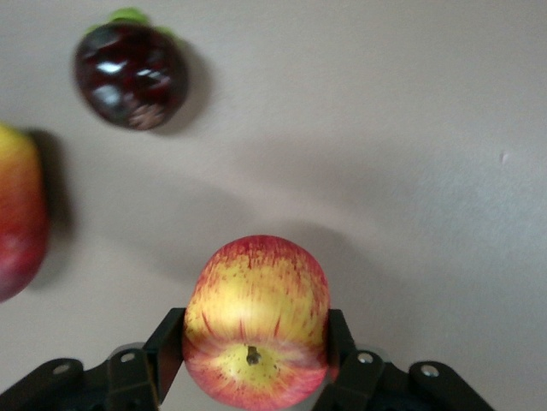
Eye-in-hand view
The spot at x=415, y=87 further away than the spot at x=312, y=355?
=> yes
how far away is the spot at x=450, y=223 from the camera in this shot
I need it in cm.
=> 22.9 centimeters
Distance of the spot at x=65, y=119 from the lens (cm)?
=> 22.4 centimeters
